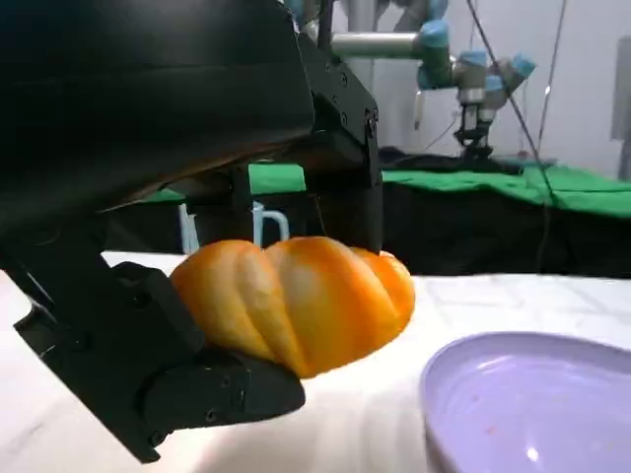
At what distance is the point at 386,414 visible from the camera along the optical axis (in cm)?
24.2

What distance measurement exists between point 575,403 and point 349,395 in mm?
143

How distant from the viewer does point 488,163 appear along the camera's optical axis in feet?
3.846

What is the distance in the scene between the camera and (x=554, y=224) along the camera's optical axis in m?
0.724

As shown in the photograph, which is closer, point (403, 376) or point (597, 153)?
point (403, 376)

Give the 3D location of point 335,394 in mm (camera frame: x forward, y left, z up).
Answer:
(258, -10, -105)

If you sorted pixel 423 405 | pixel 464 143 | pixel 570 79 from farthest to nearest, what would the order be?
pixel 570 79
pixel 464 143
pixel 423 405

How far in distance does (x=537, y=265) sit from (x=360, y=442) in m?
0.664

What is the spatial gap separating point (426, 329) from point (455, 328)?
0.030m

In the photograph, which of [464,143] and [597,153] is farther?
[597,153]

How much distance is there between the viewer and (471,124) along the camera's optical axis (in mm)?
1134

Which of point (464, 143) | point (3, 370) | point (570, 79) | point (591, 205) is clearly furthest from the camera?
point (570, 79)

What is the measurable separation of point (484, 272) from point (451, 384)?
571mm

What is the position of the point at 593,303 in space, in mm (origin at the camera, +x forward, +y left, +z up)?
(454, -322, -77)

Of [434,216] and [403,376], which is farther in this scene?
[434,216]

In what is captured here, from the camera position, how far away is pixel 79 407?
23.1 centimetres

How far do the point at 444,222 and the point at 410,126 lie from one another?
48.09 inches

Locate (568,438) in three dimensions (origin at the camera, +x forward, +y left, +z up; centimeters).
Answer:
(22.0, -14.2, -11.5)

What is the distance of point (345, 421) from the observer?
234mm

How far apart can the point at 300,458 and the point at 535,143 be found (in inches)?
79.59

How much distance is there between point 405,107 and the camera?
6.022 feet

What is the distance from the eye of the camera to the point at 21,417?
0.220 meters

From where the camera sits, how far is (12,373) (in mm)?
258
